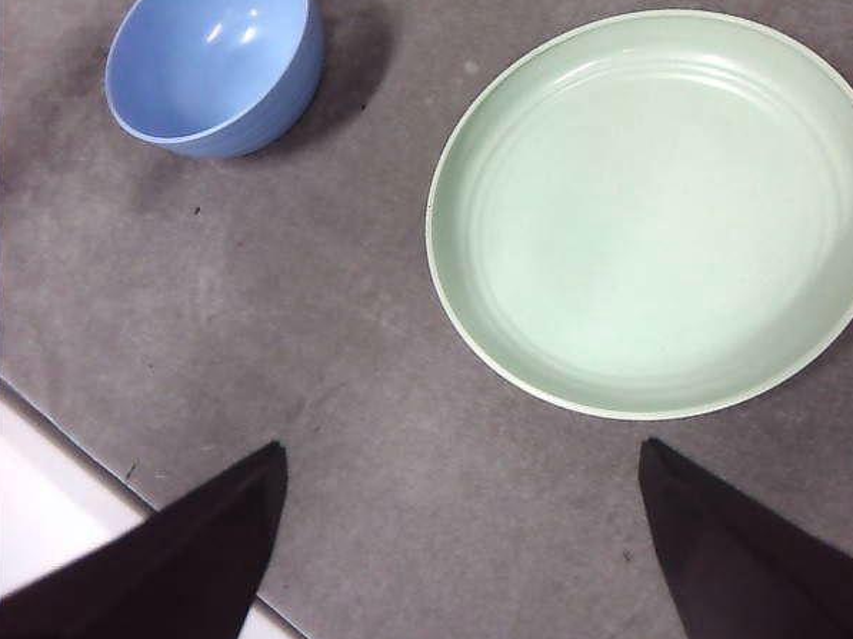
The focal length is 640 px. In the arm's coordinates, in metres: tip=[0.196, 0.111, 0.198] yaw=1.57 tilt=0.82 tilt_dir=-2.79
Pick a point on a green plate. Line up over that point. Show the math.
Green plate: at (659, 207)
Going straight down, the gripper lands at: (603, 525)
Error right in the image: about 0.039 m
Error up in the image: about 0.145 m
Image right, in the arm's axes = (cos(yaw), sin(yaw)) = (cos(1.57), sin(1.57)) = (0.001, 1.000)
Image up, in the arm's axes = (-sin(yaw), cos(yaw)) = (-1.000, 0.001)
Move = error right * image right + error up * image up = 0.039 * (0.001, 1.000) + 0.145 * (-1.000, 0.001) = (-0.145, 0.039) m
Goal = tip + move = (0.196, 0.111) + (-0.145, 0.039) = (0.051, 0.150) m
Distance to move = sqrt((-0.145)^2 + 0.039^2) = 0.150 m
Lined up before the move (within 0.02 m)? 0.150 >= 0.02, so no
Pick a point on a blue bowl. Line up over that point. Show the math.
Blue bowl: at (215, 65)
Going straight down, the gripper lands at: (603, 525)
Error right in the image: about -0.227 m
Error up in the image: about 0.289 m
Image right, in the arm's axes = (cos(yaw), sin(yaw)) = (cos(1.57), sin(1.57)) = (0.001, 1.000)
Image up, in the arm's axes = (-sin(yaw), cos(yaw)) = (-1.000, 0.001)
Move = error right * image right + error up * image up = -0.227 * (0.001, 1.000) + 0.289 * (-1.000, 0.001) = (-0.289, -0.227) m
Goal = tip + move = (0.196, 0.111) + (-0.289, -0.227) = (-0.093, -0.116) m
Distance to move = sqrt((-0.289)^2 + (-0.227)^2) = 0.367 m
Lined up before the move (within 0.02 m)? 0.367 >= 0.02, so no
